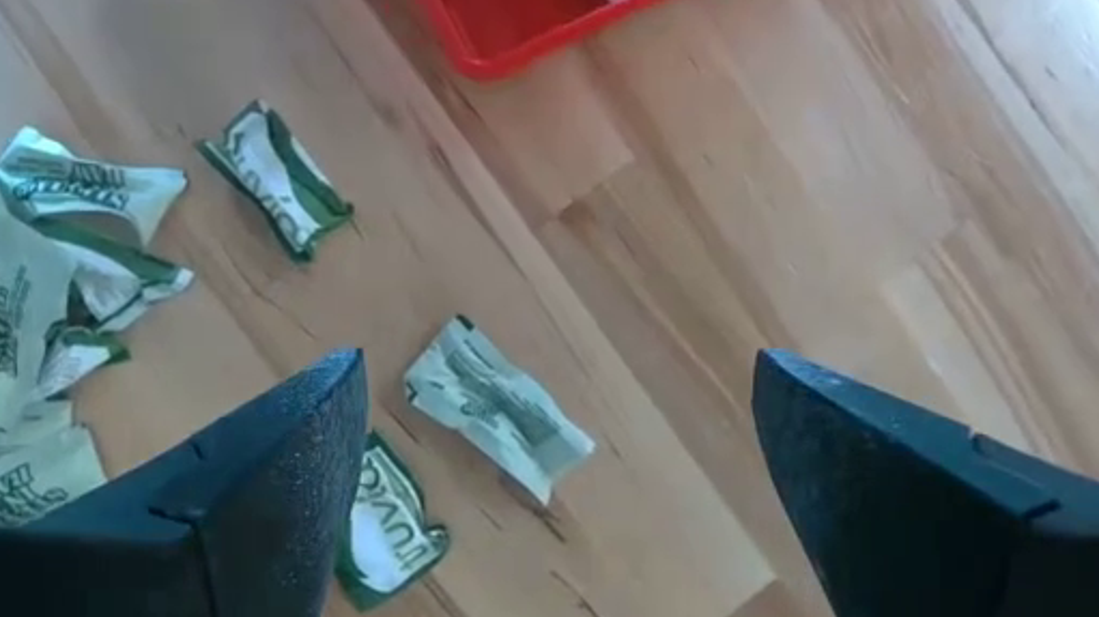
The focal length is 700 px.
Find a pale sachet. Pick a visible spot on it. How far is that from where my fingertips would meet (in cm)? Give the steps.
Where the fingertips would meet: at (570, 376), depth ≈ 10.9 cm
Pale sachet: at (480, 396), depth ≈ 22.6 cm
Ahead = object depth − fingertip depth = 22.6 − 10.9 = 11.7 cm
Right of the fingertips ≈ -1.8 cm
Down from the fingertips ≈ 2.6 cm
Distance = √(ahead² + right² + down²) = √(11.7² + (-1.8)² + 2.6²) = 12.1 cm
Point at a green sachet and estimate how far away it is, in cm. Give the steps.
Position in the image: (261, 158)
Edge pixels: (230, 123), (326, 234)
Apparent size = √((326 − 230)² + (234 − 123)²) = 147 px
True size ≈ 4.6 cm
Depth = focal length × true size ÷ apparent size = 700 × 4.6 ÷ 147 = 21.9 cm
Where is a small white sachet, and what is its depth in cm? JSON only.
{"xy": [3, 493], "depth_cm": 20.6}
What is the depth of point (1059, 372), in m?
0.247
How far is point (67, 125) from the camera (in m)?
0.221
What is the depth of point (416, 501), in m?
0.221
